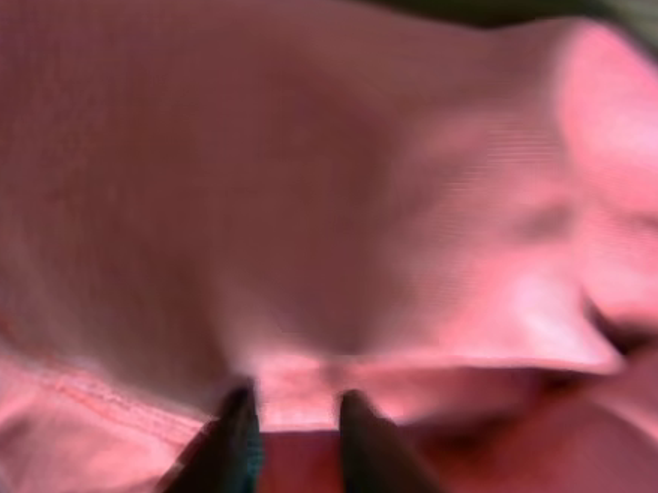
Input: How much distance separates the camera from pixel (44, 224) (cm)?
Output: 9.2
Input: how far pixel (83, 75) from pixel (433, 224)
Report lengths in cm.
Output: 7.5
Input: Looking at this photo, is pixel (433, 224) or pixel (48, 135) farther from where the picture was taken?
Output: pixel (433, 224)
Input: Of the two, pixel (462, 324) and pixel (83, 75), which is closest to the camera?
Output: pixel (83, 75)
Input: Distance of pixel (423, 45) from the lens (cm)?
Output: 9.5
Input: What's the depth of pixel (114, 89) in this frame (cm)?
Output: 8.6
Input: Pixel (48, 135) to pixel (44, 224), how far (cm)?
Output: 1.8
